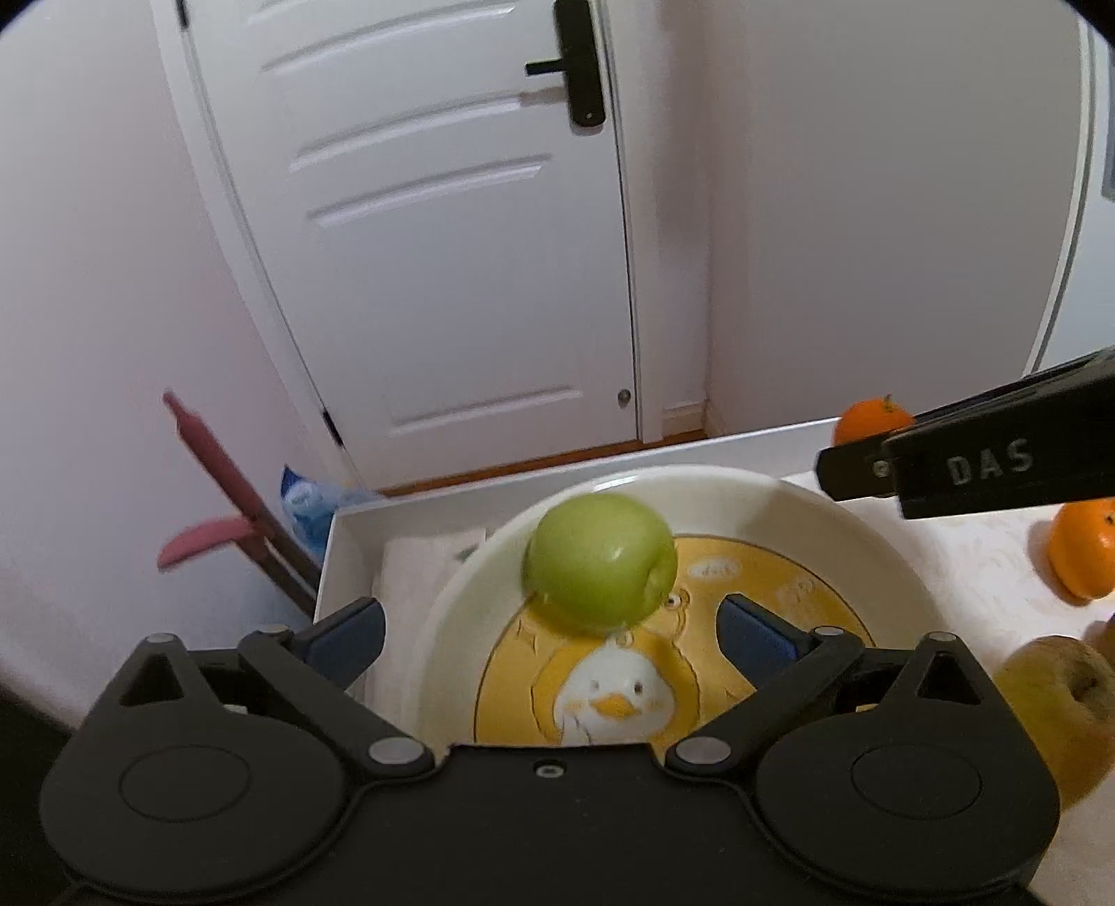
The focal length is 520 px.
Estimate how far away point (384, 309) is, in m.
1.023
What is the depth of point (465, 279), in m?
1.005
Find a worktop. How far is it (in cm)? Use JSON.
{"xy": [976, 557], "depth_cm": 19.7}
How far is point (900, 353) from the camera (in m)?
0.526
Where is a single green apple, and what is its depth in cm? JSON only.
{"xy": [601, 563], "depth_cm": 17.0}
